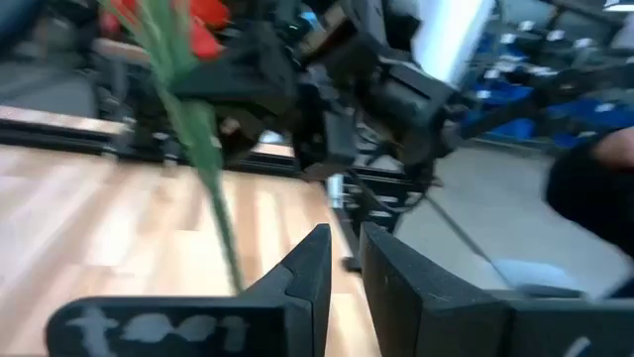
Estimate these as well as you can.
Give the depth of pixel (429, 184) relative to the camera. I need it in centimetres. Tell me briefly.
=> In camera coordinates, pixel (429, 184) has a depth of 78.5 centimetres.
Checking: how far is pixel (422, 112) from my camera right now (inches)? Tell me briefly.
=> From the lens, pixel (422, 112) is about 10.5 inches away.
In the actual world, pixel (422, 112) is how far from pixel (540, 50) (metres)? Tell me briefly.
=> distance from pixel (422, 112) to pixel (540, 50) is roughly 5.155 metres
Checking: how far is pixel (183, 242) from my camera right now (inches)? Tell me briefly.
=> The depth of pixel (183, 242) is 17.7 inches.
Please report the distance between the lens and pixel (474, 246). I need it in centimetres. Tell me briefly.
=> The camera is separated from pixel (474, 246) by 235.9 centimetres.
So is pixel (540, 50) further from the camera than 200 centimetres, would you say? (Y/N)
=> Y
